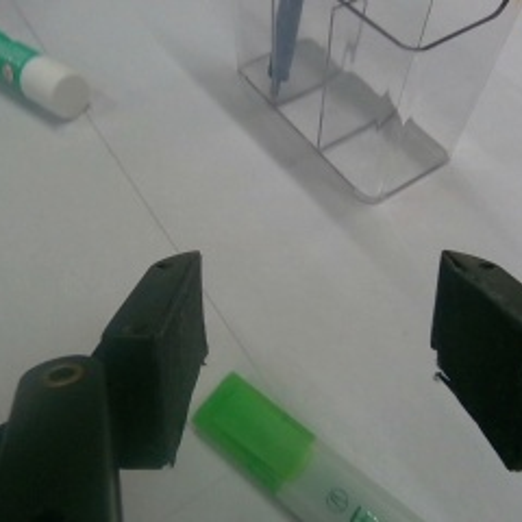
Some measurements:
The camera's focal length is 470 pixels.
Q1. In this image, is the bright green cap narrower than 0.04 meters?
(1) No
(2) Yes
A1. 2

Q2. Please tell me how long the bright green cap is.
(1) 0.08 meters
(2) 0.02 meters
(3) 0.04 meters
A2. 3

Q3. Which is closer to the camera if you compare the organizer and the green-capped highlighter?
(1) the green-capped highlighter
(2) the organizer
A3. 1

